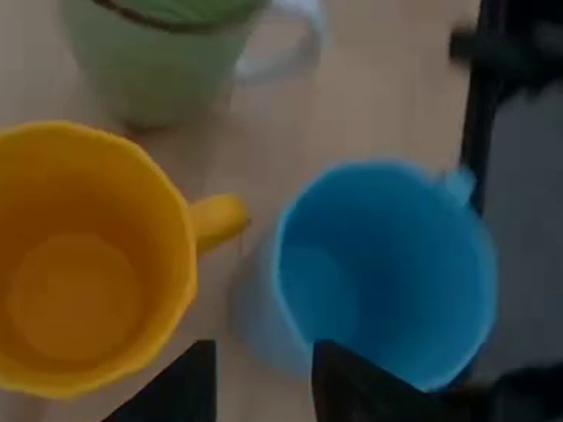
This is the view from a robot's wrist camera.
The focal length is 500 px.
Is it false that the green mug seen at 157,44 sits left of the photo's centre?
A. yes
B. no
B. no
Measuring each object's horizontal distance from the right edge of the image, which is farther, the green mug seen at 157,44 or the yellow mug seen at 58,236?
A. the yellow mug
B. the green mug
A. the yellow mug
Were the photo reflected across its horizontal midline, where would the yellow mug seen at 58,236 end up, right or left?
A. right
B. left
B. left
